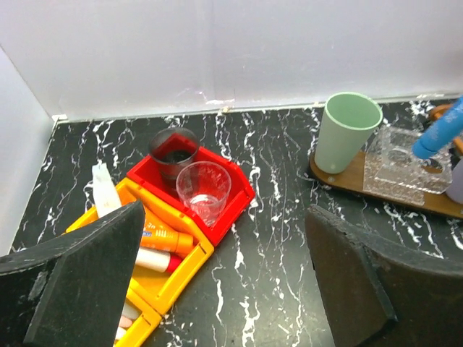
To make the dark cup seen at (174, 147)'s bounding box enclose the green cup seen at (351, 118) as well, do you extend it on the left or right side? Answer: right
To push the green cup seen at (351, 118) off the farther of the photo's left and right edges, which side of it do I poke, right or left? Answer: right
